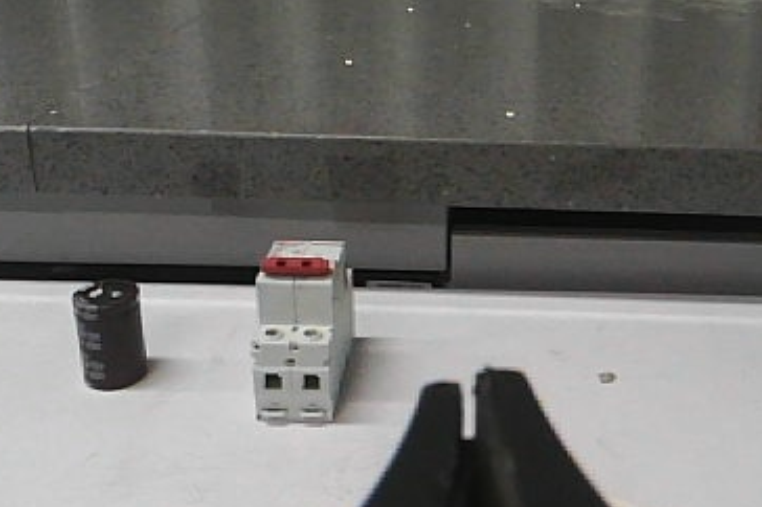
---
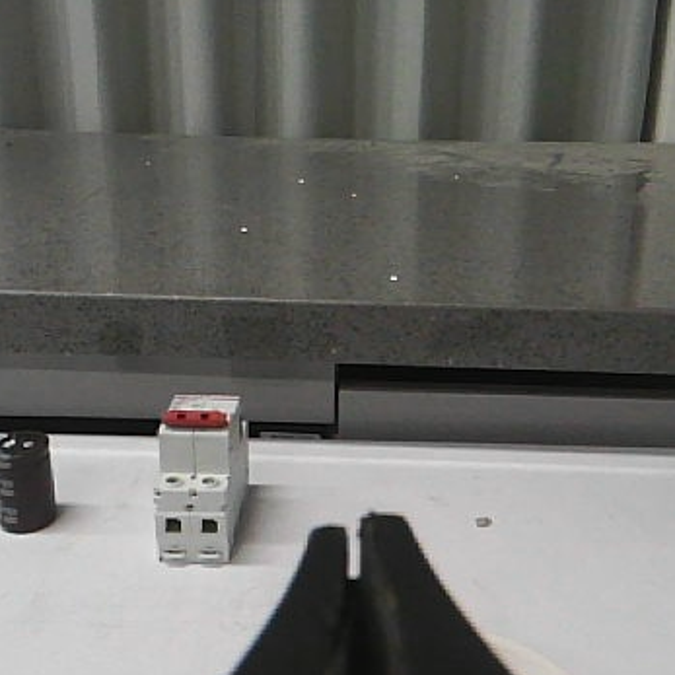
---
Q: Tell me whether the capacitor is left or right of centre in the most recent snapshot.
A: left
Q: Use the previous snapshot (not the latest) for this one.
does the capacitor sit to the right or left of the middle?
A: left
